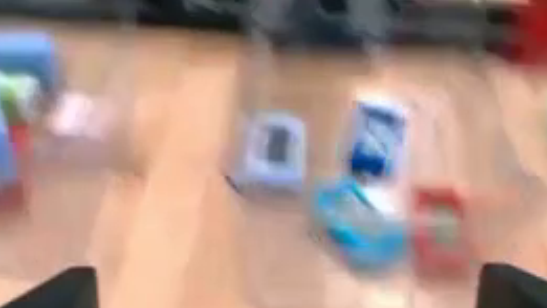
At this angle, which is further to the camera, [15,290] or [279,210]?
[279,210]

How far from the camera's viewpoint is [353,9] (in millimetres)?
621

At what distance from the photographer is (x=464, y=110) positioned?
0.583m

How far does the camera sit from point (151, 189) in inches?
19.61

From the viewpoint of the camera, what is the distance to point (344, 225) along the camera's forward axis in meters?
0.463

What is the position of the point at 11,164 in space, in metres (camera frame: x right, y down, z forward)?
(-0.176, 0.007, 0.446)

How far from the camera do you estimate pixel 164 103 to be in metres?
0.578

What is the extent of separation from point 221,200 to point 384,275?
0.129 meters

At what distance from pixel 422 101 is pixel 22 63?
0.335 m

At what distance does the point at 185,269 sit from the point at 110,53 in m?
0.268

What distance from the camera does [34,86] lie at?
541mm

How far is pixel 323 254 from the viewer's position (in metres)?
0.457

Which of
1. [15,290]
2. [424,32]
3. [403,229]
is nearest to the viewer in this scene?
[15,290]

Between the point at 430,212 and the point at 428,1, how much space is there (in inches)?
10.61

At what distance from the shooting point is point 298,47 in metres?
0.645

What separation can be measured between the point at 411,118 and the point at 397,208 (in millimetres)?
110

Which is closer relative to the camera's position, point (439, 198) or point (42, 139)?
point (439, 198)

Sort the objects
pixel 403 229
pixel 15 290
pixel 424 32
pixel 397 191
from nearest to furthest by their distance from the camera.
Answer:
pixel 15 290, pixel 403 229, pixel 397 191, pixel 424 32

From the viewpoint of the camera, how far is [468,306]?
1.414ft

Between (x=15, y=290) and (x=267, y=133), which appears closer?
(x=15, y=290)

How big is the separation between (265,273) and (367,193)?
10.5cm

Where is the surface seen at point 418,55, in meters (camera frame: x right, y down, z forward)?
(0.133, -0.091, 0.644)

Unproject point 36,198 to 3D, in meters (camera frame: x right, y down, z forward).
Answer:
(-0.174, 0.032, 0.487)
